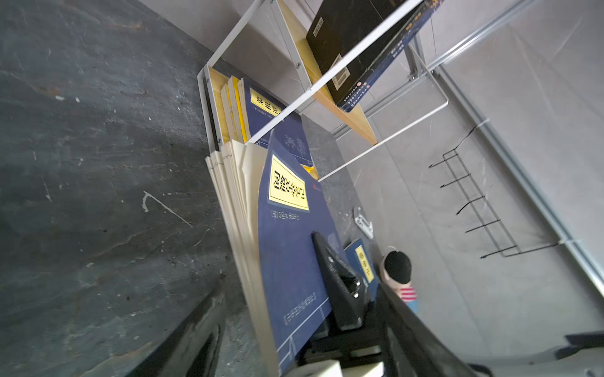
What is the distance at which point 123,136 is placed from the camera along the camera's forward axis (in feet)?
0.877

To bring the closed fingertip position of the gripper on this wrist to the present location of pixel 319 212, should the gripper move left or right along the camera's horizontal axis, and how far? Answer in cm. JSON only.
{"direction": "right", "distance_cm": 2.1}

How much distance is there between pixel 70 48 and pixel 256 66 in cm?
40.1

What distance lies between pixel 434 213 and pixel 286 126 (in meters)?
0.640

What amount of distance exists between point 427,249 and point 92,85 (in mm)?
940

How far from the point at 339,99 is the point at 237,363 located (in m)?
0.347

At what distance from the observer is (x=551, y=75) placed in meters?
0.640

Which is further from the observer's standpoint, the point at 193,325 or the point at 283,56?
the point at 283,56

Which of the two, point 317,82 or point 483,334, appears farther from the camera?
point 483,334

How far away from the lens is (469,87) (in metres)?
0.757

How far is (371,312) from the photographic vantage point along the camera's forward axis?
0.186 meters

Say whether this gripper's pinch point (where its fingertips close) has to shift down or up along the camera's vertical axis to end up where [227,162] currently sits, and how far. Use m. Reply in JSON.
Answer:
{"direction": "up", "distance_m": 0.061}

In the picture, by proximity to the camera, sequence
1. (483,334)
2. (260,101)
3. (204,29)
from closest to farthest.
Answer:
(260,101)
(204,29)
(483,334)

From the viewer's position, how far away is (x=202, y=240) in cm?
28.8

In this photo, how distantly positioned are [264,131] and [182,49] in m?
0.291

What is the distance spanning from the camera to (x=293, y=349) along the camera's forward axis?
121mm

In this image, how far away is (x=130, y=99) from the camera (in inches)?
11.65

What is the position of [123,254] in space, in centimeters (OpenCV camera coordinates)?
(-18.4, 7.2, 21.7)

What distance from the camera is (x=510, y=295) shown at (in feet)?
2.048

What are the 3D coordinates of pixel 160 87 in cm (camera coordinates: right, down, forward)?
(-23.1, -14.0, 34.4)

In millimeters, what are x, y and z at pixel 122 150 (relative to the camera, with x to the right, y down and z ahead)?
(-220, -32, 259)

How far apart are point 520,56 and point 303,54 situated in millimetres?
842

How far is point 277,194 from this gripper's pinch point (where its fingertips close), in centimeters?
8.2

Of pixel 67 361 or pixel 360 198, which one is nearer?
pixel 67 361

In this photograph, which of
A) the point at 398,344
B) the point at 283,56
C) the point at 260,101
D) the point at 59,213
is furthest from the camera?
the point at 283,56

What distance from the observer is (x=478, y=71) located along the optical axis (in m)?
0.749

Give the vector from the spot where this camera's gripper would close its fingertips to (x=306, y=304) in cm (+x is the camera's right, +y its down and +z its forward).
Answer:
(0.4, 3.3, 5.7)
